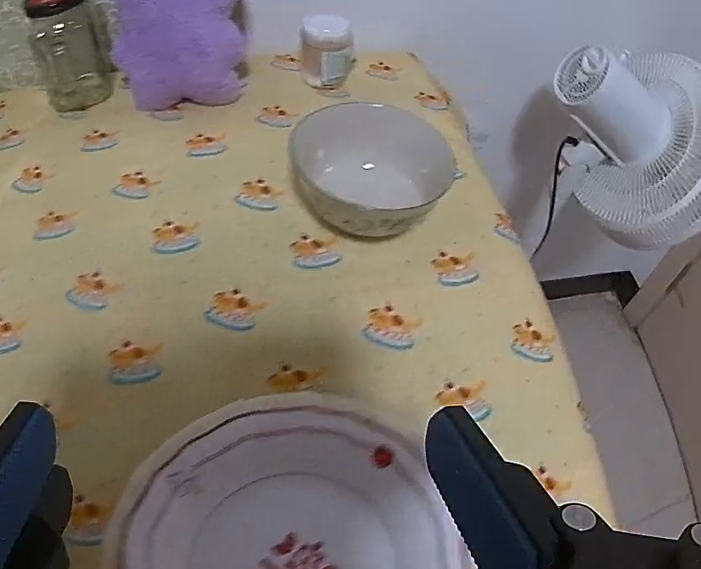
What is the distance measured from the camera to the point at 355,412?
27.9cm

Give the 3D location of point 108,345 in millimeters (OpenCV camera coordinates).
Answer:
(-172, 46, 331)

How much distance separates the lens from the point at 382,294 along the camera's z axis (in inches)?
15.21

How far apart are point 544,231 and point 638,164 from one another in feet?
0.627

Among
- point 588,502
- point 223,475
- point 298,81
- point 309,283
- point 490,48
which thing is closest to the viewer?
point 223,475

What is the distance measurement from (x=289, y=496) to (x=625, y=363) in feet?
4.160

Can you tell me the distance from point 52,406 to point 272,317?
172 millimetres

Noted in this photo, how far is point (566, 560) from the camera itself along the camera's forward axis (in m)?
0.071

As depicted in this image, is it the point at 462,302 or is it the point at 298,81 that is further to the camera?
the point at 298,81

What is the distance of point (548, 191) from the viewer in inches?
26.94

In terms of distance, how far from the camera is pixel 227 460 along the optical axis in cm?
25.6

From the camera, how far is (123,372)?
0.322 meters

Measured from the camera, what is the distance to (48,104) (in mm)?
487

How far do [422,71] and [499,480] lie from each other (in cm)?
58.0

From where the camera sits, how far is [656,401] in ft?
3.877

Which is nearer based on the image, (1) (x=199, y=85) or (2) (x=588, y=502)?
(2) (x=588, y=502)

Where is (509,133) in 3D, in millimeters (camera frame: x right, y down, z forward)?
(272, -243, 783)

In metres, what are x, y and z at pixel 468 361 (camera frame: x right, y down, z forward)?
(0.088, 0.055, 0.361)

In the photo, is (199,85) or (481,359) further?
(199,85)

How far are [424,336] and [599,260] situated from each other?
1.061m

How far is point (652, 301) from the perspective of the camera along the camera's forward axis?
121.5 centimetres

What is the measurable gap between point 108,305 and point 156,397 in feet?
0.289

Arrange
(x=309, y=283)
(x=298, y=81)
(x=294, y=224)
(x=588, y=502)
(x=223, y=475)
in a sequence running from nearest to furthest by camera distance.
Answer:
(x=223, y=475)
(x=588, y=502)
(x=309, y=283)
(x=294, y=224)
(x=298, y=81)
